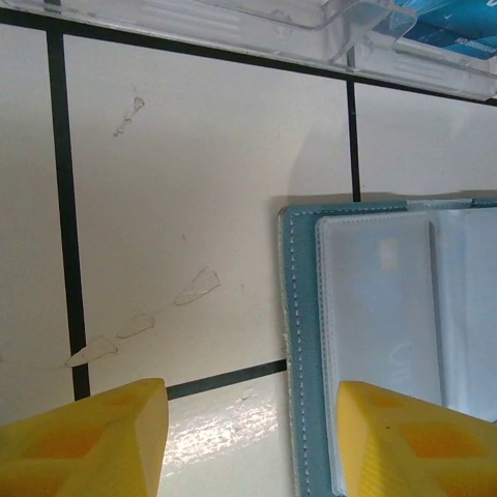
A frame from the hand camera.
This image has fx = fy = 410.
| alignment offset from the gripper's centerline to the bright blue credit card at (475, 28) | 89 mm right; 80 mm up |
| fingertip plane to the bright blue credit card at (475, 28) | 115 mm |
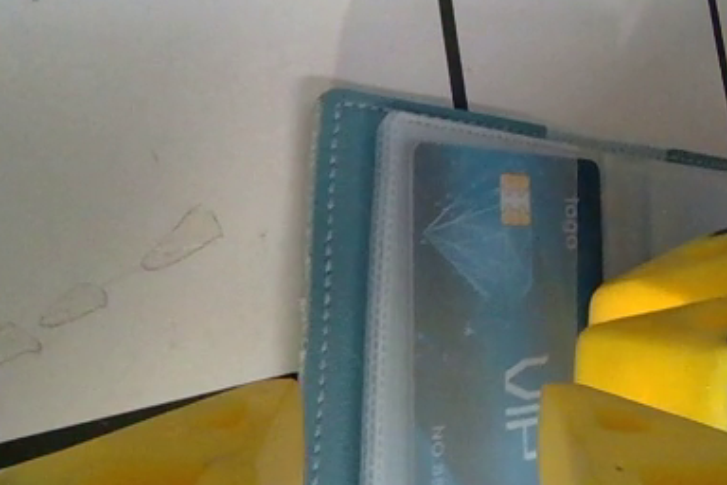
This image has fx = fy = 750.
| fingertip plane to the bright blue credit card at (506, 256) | 63 mm |
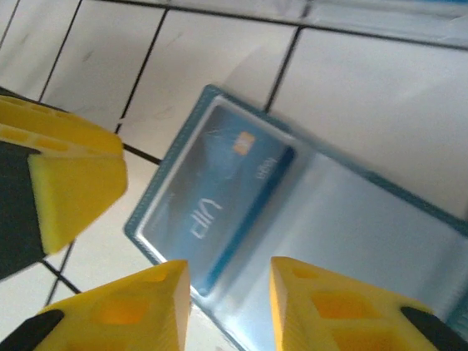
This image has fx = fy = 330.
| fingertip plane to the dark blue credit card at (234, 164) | 81 mm |
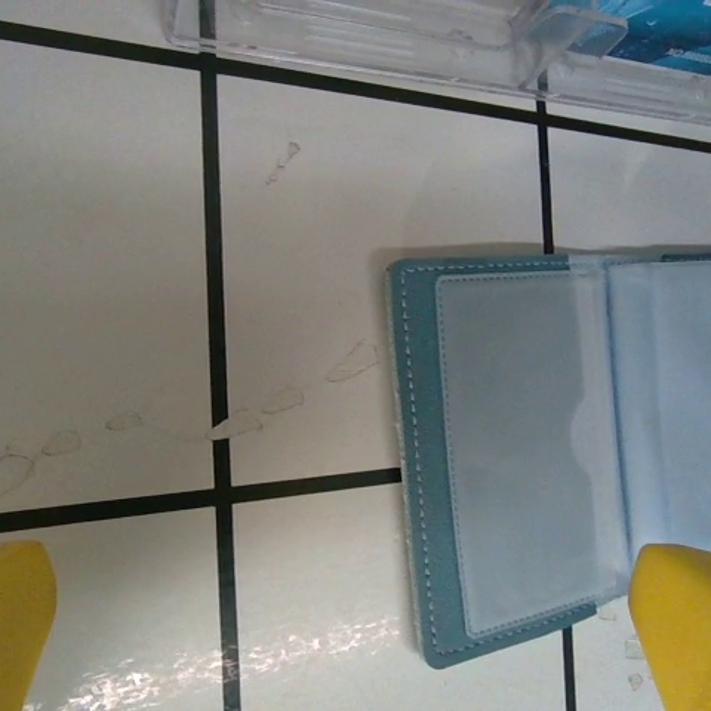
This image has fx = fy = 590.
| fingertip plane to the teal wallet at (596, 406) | 75 mm |
